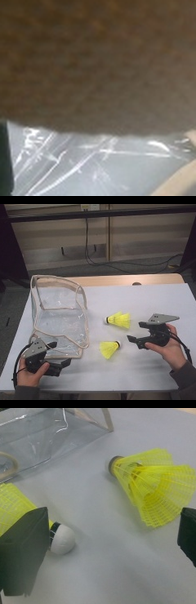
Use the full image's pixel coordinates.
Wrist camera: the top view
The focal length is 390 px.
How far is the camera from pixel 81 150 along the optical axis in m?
0.172

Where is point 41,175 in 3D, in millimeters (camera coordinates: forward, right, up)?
(163, -23, -32)

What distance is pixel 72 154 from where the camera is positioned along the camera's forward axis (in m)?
0.171

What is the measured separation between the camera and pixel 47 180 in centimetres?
16.2

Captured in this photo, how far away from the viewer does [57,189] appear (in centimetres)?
15.9

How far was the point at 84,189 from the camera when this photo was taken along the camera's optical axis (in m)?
0.159

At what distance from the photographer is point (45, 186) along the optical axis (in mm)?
160

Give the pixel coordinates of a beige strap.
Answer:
[36,16]

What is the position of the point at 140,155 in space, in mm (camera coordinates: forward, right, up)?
(169, 19, -25)

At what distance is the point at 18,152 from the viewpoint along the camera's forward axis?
0.169 m

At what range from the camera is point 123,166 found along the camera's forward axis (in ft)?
0.545
